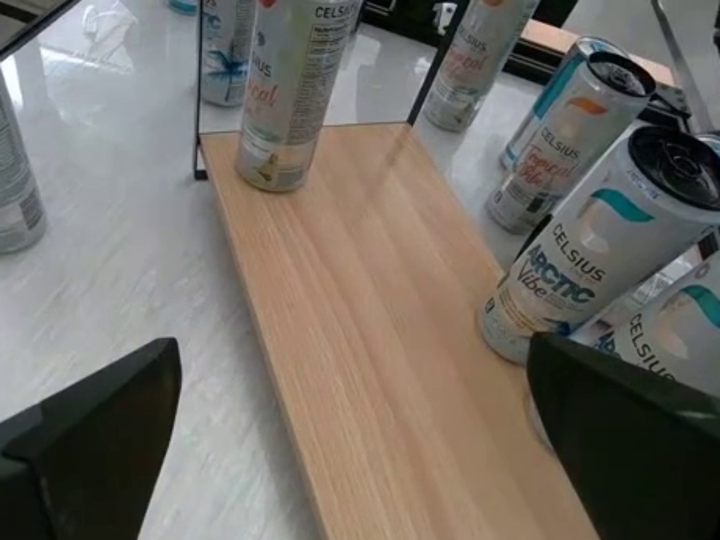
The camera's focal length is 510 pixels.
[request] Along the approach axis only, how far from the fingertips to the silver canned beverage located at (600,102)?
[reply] 29.7 cm.
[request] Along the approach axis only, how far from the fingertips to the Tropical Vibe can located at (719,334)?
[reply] 8.4 cm.
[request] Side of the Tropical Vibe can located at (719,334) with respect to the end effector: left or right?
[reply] Right.
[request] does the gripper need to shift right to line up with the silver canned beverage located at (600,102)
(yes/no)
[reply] Yes.
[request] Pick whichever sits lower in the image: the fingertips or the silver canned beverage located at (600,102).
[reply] The fingertips.
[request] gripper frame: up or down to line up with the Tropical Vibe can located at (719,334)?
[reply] Down.
